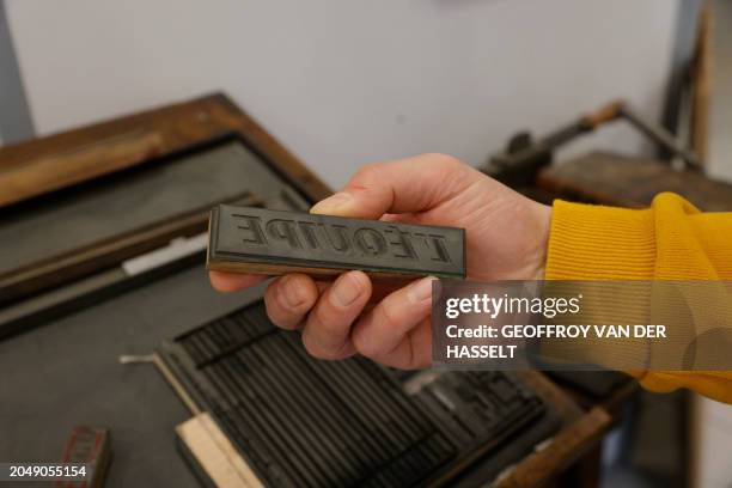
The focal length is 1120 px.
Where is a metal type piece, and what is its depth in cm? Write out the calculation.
Location: (329, 245)
Endpoints: (209, 238), (463, 252)
Size in the image = sqrt((463 - 209)**2 + (252 - 238)**2) = 254 px
Physical size ~ 10.3 cm
Distance from the camera = focal length * physical size / size in the image = 1120 * 10.3 / 254 = 45.4 cm
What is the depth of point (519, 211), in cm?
55.1
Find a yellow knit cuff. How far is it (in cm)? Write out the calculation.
Location: (601, 243)
Endpoints: (549, 241), (654, 245)
Size in the image = sqrt((654 - 549)**2 + (245 - 241)**2) = 105 px
Physical size ~ 4.9 cm
Distance from the camera = focal length * physical size / size in the image = 1120 * 4.9 / 105 = 52.3 cm
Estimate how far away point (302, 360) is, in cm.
54.2
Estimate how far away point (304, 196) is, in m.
0.63
